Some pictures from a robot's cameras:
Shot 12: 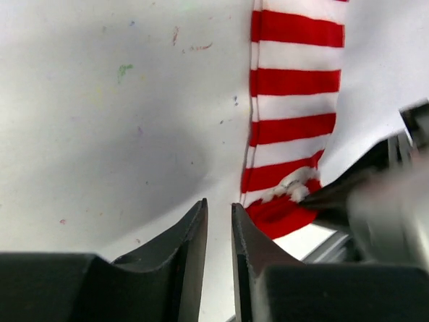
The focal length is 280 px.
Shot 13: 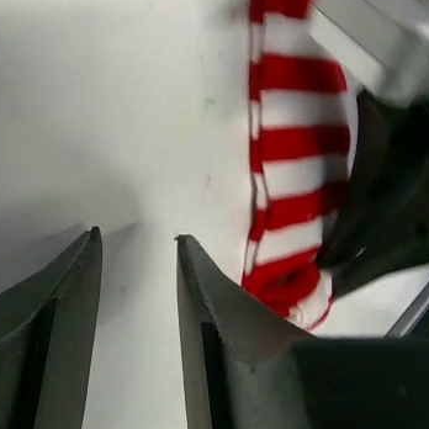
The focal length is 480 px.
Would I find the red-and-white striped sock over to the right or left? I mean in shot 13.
right

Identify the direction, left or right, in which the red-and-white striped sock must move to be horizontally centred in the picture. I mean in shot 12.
left

